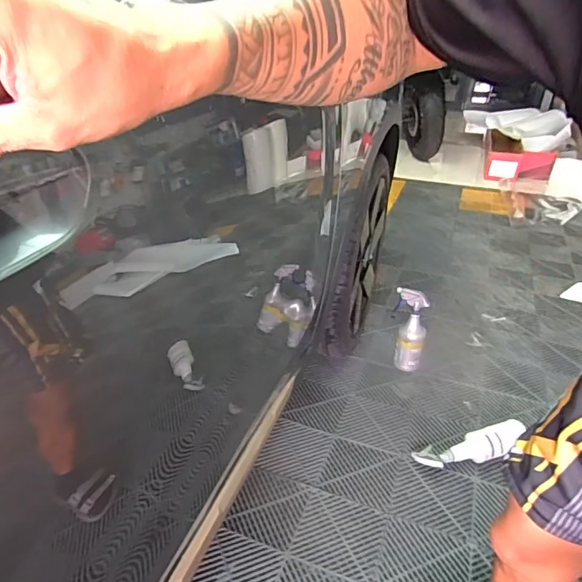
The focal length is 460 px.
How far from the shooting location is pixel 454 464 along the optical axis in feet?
4.272

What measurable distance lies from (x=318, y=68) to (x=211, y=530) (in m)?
0.772

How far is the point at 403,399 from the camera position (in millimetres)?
1591

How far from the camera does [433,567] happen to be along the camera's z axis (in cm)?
106.0

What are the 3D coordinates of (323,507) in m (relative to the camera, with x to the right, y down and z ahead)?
(0.086, 0.580, 1.188)

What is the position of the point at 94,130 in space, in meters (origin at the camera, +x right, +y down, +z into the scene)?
(-0.088, -0.070, 0.207)

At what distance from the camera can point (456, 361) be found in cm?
180.4

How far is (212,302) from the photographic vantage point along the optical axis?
3.951 feet

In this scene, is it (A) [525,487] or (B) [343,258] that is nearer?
(A) [525,487]

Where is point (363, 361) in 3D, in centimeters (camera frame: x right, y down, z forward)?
(27.4, 27.8, 176.8)

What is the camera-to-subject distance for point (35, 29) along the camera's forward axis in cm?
17.4

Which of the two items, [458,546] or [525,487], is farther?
[458,546]

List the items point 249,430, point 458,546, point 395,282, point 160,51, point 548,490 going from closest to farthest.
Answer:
point 160,51 → point 548,490 → point 249,430 → point 458,546 → point 395,282

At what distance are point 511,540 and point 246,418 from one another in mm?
584

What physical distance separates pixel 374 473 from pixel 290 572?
382 mm

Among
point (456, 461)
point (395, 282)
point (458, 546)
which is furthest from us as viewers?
point (395, 282)

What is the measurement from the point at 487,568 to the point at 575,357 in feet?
3.576

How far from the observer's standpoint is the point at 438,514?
1191mm

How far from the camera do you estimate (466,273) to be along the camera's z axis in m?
2.516

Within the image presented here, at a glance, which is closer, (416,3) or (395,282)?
(416,3)

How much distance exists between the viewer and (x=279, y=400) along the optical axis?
1.065m

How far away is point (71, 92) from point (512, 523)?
65.1 centimetres

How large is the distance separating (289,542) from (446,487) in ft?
1.555
